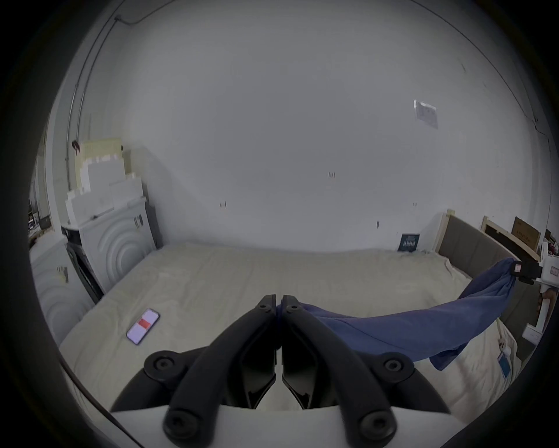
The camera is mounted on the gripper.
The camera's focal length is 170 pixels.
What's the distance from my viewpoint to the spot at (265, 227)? 101.9cm
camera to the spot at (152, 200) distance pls 103.6cm
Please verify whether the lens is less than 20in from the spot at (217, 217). No
